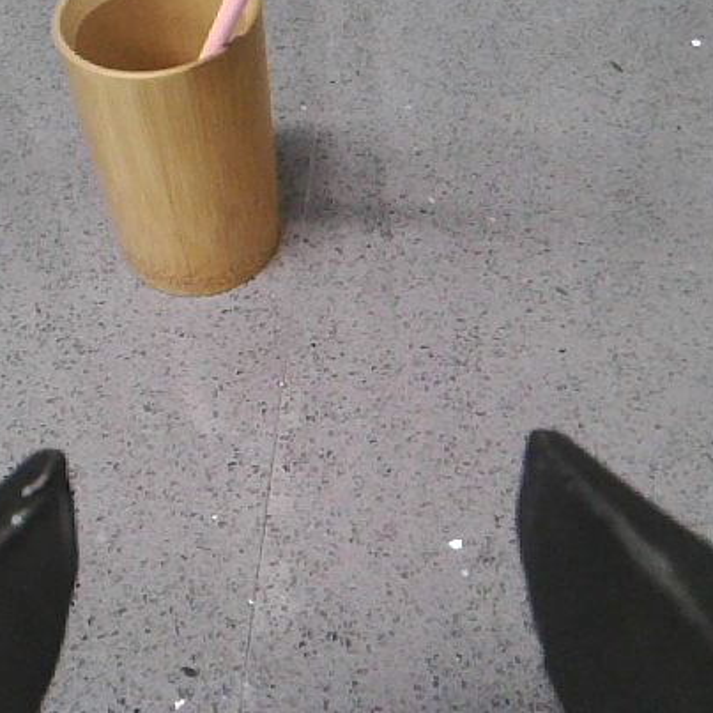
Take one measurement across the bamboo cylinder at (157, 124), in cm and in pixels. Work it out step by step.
Physical size ≈ 7.3 cm
Edge pixels: (85, 132), (269, 114)
Size in the image = sqrt((269 - 85)^2 + (132 - 114)^2) = 185 px
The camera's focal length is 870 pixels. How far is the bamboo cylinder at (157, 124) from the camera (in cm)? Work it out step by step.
Distance from the camera = focal length * physical size / size in the image = 870 * 7.3 / 185 = 34.3 cm
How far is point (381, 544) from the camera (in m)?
0.326
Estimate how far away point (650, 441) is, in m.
0.349
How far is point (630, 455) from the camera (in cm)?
34.5
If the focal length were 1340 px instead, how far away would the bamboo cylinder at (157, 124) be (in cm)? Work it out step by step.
Distance from the camera = focal length * physical size / size in the image = 1340 * 7.3 / 185 = 52.9 cm
